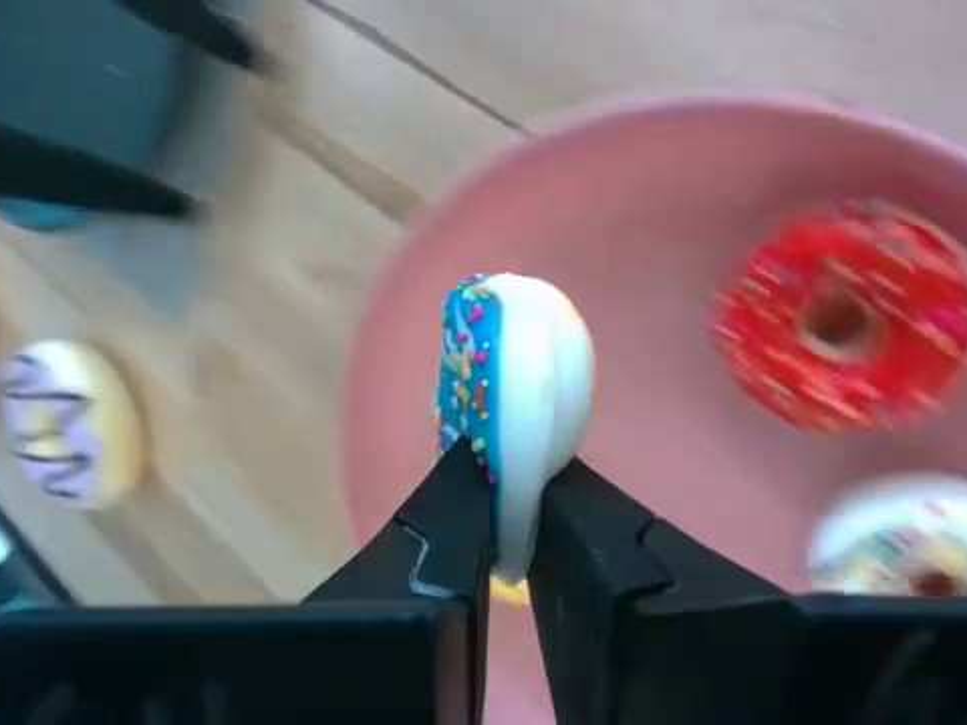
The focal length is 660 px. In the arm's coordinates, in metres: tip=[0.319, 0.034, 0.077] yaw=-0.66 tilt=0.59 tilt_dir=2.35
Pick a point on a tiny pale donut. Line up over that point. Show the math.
Tiny pale donut: pixel (75, 423)
Where the gripper would land: (670, 355)
Error right in the picture ≈ -0.246 m
Error up in the picture ≈ -0.061 m
Picture right, in the arm's axes = (cos(yaw), sin(yaw)) = (cos(-0.66), sin(-0.66)) = (0.790, -0.613)
Picture up, in the arm's axes = (-sin(yaw), cos(yaw)) = (0.613, 0.790)
Move = error right × picture right + error up × picture up = -0.246 × (0.790, -0.613) + (-0.061) × (0.613, 0.790) = (-0.232, 0.103) m
Target = tip + move = (0.319, 0.034) + (-0.232, 0.103) = (0.087, 0.137) m
Length of the move = √((-0.232)² + 0.103²) = 0.254 m
Lined up already (within 0.02 m)? 0.254 ≥ 0.02, so no
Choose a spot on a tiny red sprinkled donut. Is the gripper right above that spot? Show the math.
Tiny red sprinkled donut: pixel (853, 321)
Where the gripper would land: (670, 355)
Error right in the picture ≈ 0.042 m
Error up in the picture ≈ 0.018 m
Picture right, in the arm's axes = (cos(yaw), sin(yaw)) = (cos(-0.66), sin(-0.66)) = (0.790, -0.613)
Picture up, in the arm's axes = (-sin(yaw), cos(yaw)) = (0.613, 0.790)
Move = error right × picture right + error up × picture up = 0.042 × (0.790, -0.613) + 0.018 × (0.613, 0.790) = (0.044, -0.012) m
Target = tip + move = (0.319, 0.034) + (0.044, -0.012) = (0.363, 0.022) m
Length of the move = √(0.044² + (-0.012)²) = 0.046 m
Lined up (within 0.02 m)? 0.046 ≥ 0.02, so no
